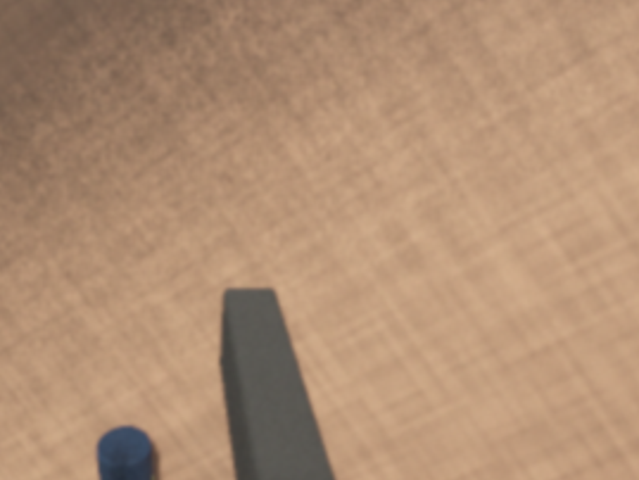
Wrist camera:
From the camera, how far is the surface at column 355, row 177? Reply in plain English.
Approximately 17.4 centimetres.

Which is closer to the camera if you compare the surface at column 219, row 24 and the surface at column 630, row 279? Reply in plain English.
The surface at column 219, row 24 is nearer the lens.

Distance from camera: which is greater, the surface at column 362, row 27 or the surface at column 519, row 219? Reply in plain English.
I think the surface at column 519, row 219.

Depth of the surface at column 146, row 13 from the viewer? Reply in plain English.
About 15.0 centimetres.

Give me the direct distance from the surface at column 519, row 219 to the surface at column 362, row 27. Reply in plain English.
I get 7.0 centimetres.

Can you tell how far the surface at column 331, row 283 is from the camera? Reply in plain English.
Roughly 18.6 centimetres from the viewpoint.

